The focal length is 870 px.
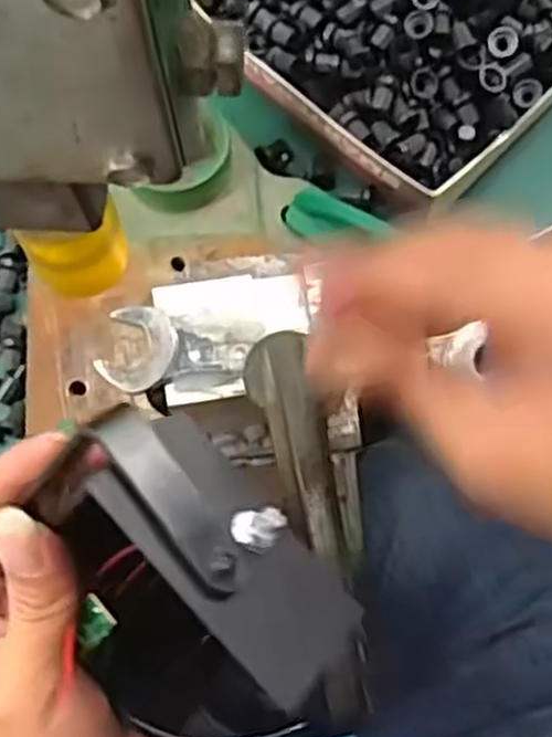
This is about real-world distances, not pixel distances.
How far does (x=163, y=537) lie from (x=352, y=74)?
313mm

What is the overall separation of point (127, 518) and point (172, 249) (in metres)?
0.242

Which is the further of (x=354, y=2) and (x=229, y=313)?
(x=354, y=2)

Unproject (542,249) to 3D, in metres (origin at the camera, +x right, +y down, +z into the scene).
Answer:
(0.076, -0.034, 0.247)

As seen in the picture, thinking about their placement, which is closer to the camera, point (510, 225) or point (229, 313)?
point (229, 313)

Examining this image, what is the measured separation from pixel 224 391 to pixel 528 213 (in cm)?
25.5

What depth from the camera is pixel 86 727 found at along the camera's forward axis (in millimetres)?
269

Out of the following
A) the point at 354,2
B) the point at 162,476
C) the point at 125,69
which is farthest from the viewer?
the point at 354,2

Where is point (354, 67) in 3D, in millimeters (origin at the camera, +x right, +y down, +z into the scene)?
(42, -159, 460)

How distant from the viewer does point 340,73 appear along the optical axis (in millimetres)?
461

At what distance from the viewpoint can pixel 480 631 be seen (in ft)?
1.914

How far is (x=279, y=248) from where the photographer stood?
454 mm

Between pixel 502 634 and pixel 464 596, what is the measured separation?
34 millimetres

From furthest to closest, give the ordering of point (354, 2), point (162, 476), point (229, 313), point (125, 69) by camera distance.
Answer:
point (354, 2) → point (229, 313) → point (162, 476) → point (125, 69)

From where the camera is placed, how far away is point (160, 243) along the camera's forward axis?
449 mm

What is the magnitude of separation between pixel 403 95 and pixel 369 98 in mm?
19

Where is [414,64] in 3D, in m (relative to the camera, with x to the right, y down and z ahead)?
(0.074, -0.161, 0.463)

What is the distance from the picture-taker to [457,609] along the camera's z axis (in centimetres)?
59.2

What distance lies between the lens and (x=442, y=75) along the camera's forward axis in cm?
46.1

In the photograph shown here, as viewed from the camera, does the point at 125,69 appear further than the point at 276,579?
No

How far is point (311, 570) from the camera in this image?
0.245 metres

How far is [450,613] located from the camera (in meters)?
0.593
